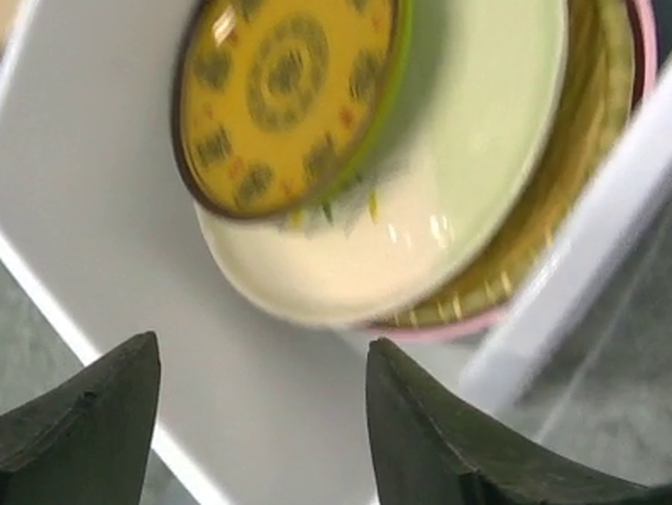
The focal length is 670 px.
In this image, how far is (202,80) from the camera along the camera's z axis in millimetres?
350

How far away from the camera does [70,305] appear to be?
0.275m

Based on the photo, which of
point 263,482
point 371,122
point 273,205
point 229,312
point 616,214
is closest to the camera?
point 616,214

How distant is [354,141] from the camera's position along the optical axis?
278 mm

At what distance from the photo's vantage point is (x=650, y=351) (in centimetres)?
30.6

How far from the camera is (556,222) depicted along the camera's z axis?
0.246m

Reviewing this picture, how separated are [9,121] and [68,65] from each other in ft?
0.133

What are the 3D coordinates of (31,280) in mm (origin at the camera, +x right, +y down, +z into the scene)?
(-136, 12, 285)

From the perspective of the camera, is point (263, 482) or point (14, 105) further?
point (14, 105)

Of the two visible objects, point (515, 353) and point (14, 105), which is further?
point (14, 105)

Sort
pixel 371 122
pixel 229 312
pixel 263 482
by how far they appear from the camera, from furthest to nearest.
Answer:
pixel 229 312
pixel 371 122
pixel 263 482

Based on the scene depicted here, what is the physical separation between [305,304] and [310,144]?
0.233 feet

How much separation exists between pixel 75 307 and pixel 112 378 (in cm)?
18.4

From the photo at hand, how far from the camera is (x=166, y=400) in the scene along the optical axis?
247mm

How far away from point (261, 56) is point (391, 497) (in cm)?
26.2

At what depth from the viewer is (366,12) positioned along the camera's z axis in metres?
0.282

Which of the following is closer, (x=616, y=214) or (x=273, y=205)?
(x=616, y=214)

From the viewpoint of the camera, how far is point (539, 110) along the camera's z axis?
0.786 feet

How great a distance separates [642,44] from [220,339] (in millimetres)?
208

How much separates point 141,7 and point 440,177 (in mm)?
185

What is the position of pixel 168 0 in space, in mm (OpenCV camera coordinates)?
(-88, -131, 344)

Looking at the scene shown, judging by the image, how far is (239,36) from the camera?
1.105ft

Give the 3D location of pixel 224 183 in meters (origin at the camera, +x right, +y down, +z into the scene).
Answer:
(-0.056, -0.034, 0.327)
